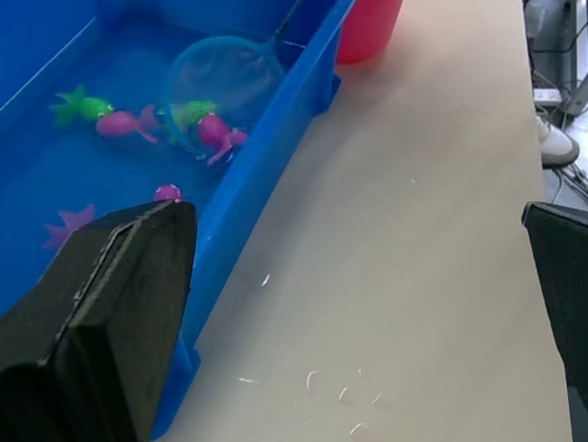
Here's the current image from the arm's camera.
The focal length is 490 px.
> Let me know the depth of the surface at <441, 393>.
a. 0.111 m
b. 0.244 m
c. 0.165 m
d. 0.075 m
b
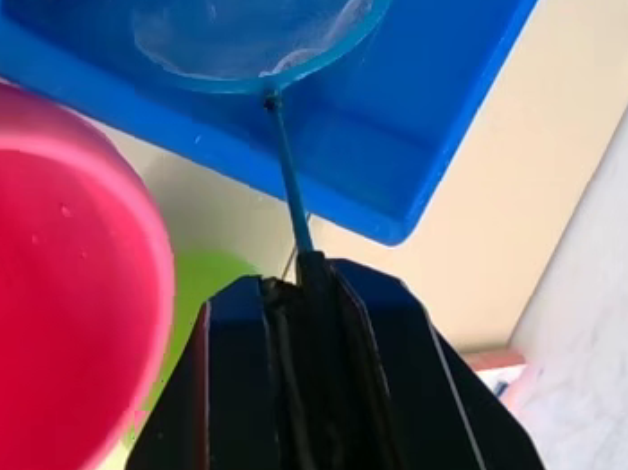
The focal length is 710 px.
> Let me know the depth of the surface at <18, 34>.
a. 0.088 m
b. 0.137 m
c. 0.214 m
b
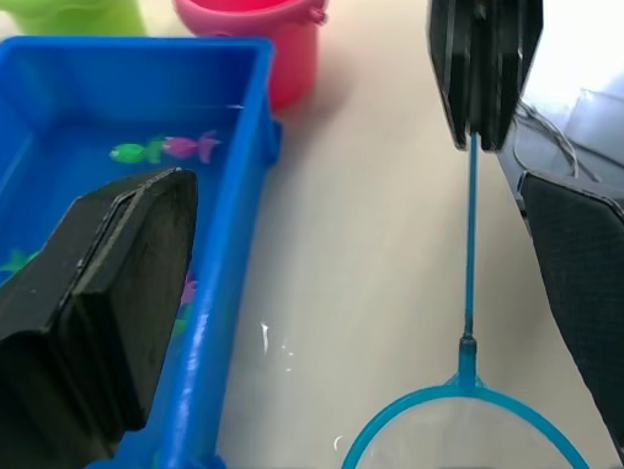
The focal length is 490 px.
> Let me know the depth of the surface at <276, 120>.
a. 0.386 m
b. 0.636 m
a
